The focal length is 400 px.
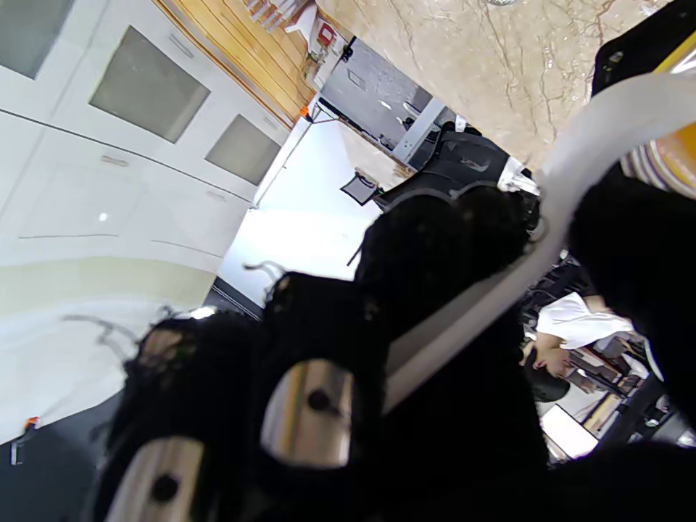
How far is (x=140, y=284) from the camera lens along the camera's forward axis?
87.2cm

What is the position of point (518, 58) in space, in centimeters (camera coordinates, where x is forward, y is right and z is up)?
(53.7, 23.4, 27.9)

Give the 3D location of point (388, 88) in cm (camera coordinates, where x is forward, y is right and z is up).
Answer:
(321.0, 33.0, 140.3)

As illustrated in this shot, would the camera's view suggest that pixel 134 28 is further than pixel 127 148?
No

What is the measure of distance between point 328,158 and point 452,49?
9.973 feet

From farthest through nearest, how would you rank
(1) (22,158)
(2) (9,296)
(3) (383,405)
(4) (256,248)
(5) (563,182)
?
(4) (256,248) → (2) (9,296) → (1) (22,158) → (5) (563,182) → (3) (383,405)

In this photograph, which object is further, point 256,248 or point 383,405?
point 256,248

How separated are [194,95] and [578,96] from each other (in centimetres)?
61.7

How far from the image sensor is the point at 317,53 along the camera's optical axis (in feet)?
3.087

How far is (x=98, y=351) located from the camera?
34.37 inches

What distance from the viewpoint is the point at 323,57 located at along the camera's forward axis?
968mm

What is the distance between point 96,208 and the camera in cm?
65.9

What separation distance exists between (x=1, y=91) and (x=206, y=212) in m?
0.504

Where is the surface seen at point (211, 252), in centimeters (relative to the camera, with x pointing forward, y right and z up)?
(104.4, -35.7, 2.2)

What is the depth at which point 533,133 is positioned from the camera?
68.3 centimetres

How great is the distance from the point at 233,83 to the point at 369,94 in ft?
8.982

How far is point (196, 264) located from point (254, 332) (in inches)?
39.68

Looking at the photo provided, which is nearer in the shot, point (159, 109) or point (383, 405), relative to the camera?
point (383, 405)

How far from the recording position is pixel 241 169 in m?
0.955

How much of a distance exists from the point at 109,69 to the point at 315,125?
3172mm

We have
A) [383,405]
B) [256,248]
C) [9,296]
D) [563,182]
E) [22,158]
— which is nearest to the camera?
[383,405]

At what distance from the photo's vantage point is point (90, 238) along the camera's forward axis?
685 millimetres

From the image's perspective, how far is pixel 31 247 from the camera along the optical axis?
0.590m
